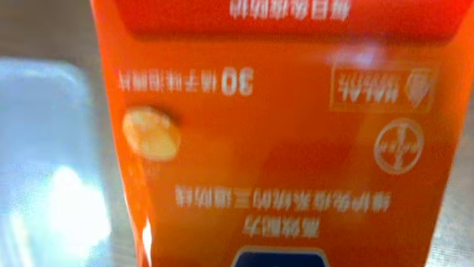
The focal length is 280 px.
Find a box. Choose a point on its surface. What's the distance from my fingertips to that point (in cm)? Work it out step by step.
Where the fingertips would meet: at (265, 254), depth ≈ 9.5 cm
Box: at (286, 146), depth ≈ 4.9 cm
Ahead = object depth - fingertip depth = 4.9 - 9.5 = -4.6 cm
Right of the fingertips ≈ 0.4 cm
Down from the fingertips ≈ -3.6 cm
Total distance = sqrt(ahead^2 + right^2 + down^2) = sqrt((-4.6)^2 + 0.4^2 + (-3.6)^2) = 5.9 cm
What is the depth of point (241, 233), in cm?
5.3
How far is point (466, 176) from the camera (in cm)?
18.0
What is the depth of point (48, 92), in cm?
23.4
